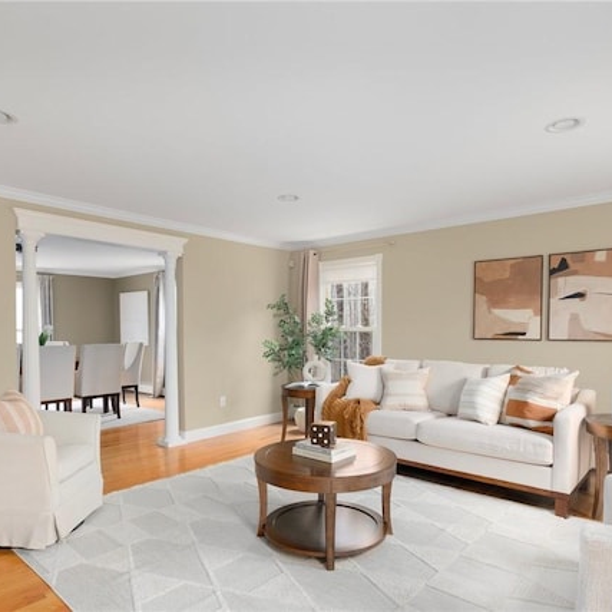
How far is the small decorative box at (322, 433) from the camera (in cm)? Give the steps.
Endpoints: (308, 435), (336, 435)
Physical size ≈ 16.7 cm
Apparent size = 336 - 308 = 28 px
Focal length ≈ 470 px
Distance from the camera = focal length * physical size / apparent size = 470 * 16.7 / 28 = 280.3 cm
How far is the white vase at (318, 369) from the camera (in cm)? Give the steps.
Endpoints: (302, 370), (330, 370)
Physical size ≈ 32.0 cm
Apparent size = 330 - 302 = 28 px
Distance from the camera = focal length * physical size / apparent size = 470 * 32.0 / 28 = 537.1 cm
